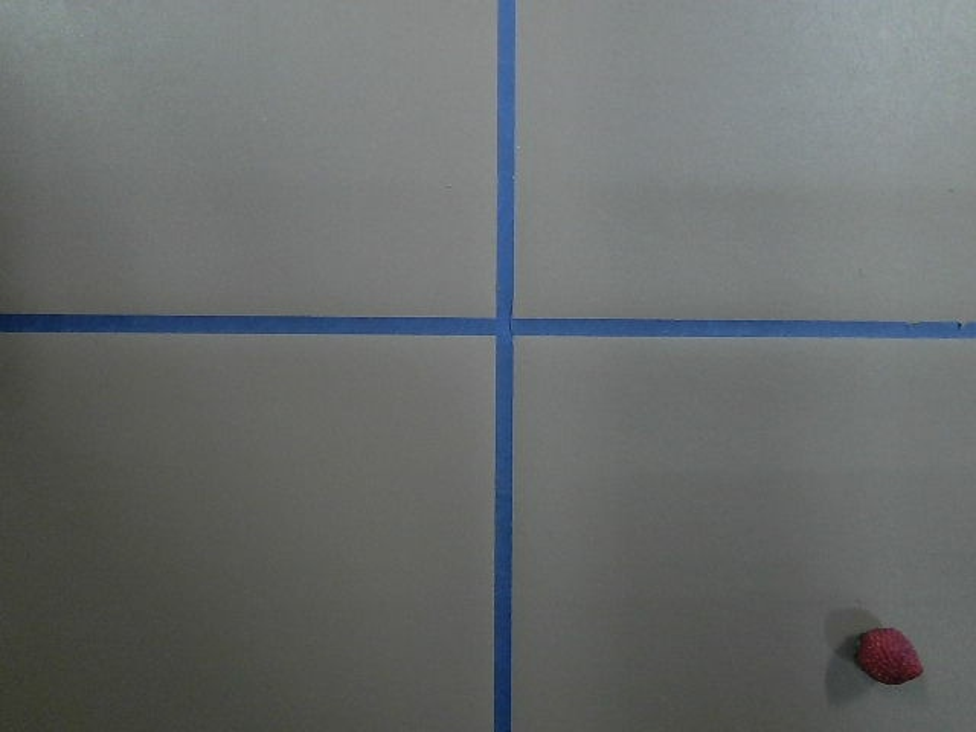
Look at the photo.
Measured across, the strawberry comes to 0.03 m.
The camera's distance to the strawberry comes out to 0.39 m.
